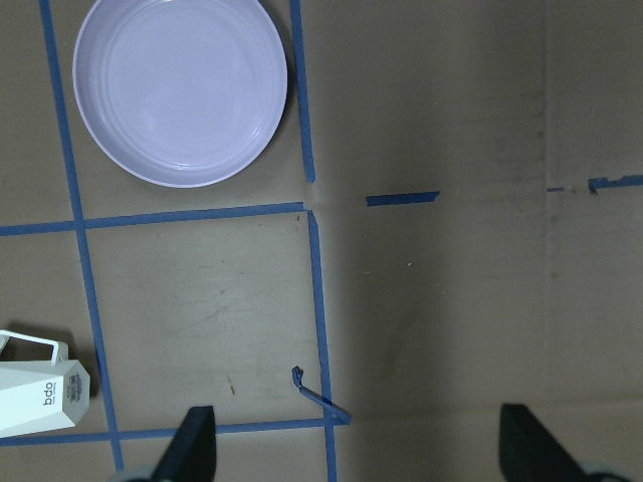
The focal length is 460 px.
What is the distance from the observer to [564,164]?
46.3cm

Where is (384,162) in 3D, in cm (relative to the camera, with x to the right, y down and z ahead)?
(5.8, -7.8, 46.4)

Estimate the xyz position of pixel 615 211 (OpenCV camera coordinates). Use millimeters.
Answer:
(294, -29, 471)

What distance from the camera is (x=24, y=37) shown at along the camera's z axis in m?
0.45

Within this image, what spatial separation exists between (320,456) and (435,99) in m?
0.40

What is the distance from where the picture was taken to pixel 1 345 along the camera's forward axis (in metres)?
0.49

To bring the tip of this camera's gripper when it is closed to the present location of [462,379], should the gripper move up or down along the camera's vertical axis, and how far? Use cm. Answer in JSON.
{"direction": "down", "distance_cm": 9.2}

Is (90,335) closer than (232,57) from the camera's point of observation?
No

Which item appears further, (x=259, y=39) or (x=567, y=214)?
(x=567, y=214)

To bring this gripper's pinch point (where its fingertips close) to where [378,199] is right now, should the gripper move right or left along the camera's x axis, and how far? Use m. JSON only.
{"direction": "right", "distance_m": 0.041}

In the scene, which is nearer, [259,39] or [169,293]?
[259,39]

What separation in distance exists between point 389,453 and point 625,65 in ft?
1.53

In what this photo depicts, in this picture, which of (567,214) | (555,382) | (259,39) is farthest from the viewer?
(555,382)

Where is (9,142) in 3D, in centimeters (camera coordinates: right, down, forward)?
(-31.7, -9.9, 46.4)

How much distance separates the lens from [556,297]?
48.7 centimetres

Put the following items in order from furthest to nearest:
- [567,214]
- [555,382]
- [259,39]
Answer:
[555,382] > [567,214] > [259,39]

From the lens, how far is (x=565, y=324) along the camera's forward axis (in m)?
0.49

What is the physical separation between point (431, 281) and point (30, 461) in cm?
49.5

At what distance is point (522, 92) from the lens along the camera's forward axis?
45.2 cm

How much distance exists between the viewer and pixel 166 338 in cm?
49.8

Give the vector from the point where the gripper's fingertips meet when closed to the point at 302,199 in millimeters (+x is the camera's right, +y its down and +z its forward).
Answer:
(-35, -100, 310)

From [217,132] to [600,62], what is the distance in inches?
14.82

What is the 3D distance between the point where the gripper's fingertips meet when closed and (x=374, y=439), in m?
0.39

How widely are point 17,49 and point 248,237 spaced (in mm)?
287

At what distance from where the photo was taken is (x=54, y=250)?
48.2 cm

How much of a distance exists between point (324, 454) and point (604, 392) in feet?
1.03

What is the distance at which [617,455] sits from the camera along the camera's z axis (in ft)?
1.70
